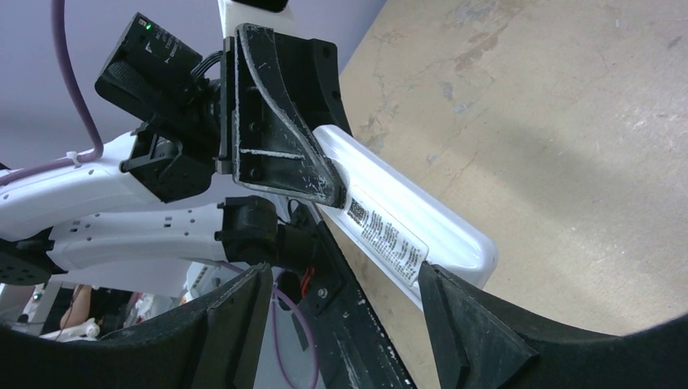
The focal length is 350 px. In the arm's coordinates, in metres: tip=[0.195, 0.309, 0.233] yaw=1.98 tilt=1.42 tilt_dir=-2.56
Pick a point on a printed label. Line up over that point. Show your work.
Printed label: at (390, 241)
Spot straight below the gripper: (397, 277)
Gap right in the picture ~ 0.004 m
Gap up in the picture ~ 0.016 m
Picture right, in the arm's axes = (cos(yaw), sin(yaw)) = (cos(1.98), sin(1.98)) = (-0.398, 0.917)
Picture up, in the arm's axes = (-sin(yaw), cos(yaw)) = (-0.917, -0.398)
Move = gap right * picture right + gap up * picture up = 0.004 * (-0.398, 0.917) + 0.016 * (-0.917, -0.398) = (-0.016, -0.003) m
New position = tip + move = (0.195, 0.309) + (-0.016, -0.003) = (0.179, 0.306) m
Distance to move = sqrt((-0.016)**2 + (-0.003)**2) = 0.016 m
Lined up already (within 0.02 m)? 0.016 < 0.02, so yes
